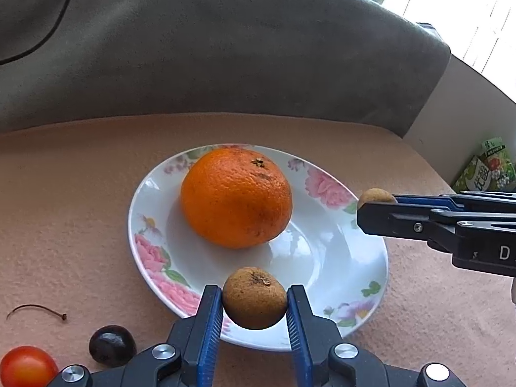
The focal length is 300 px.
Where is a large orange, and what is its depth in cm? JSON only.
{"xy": [236, 202], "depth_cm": 17.8}
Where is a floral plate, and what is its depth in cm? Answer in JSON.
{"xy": [322, 252], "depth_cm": 22.7}
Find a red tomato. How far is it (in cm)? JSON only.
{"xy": [28, 367], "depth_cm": 10.0}
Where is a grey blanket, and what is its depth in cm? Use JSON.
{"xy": [168, 26], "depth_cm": 21.2}
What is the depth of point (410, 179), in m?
0.363
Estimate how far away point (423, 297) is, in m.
0.221
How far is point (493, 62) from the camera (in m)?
1.274
